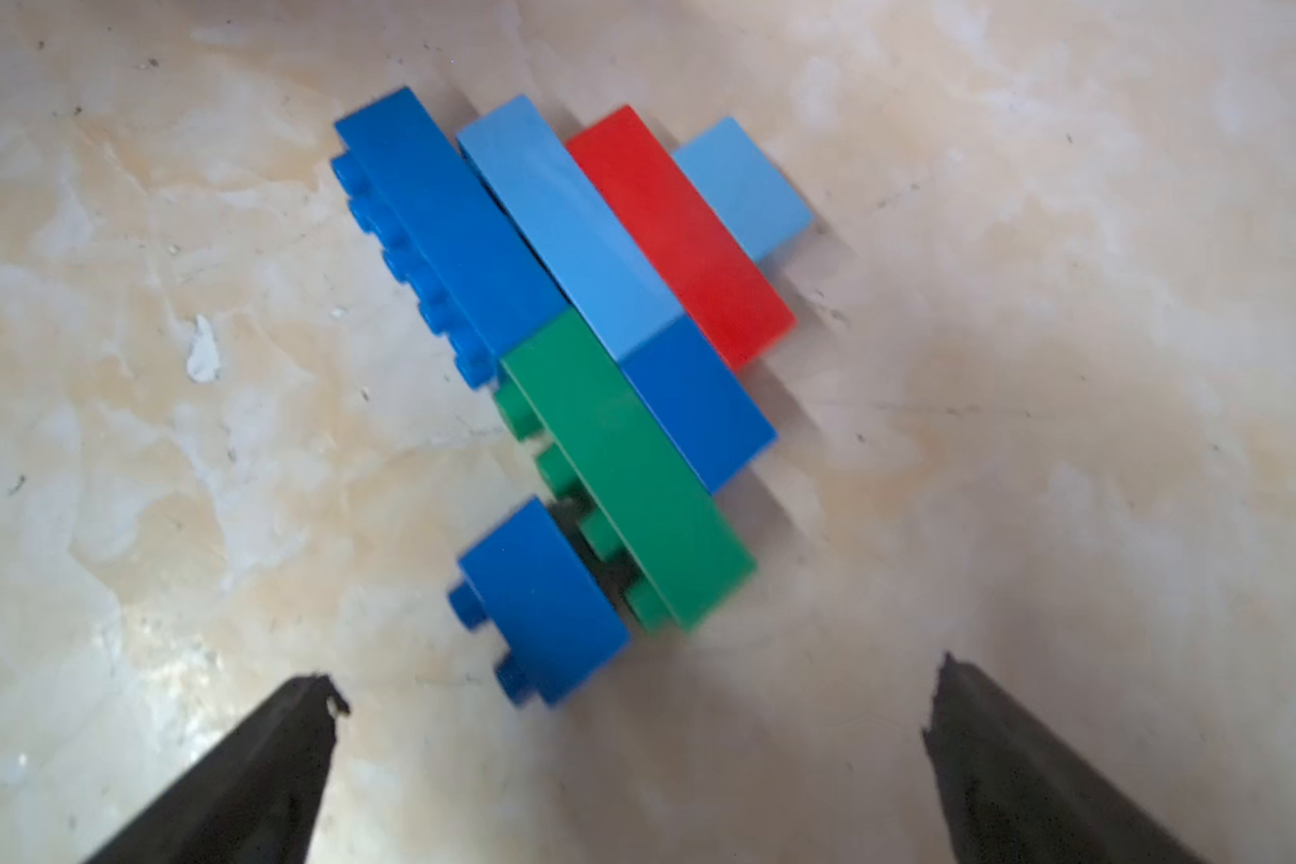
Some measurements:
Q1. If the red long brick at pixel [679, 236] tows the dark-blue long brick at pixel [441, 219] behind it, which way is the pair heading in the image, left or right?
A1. Right

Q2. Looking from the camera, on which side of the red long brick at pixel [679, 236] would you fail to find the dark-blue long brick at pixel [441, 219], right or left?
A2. Right

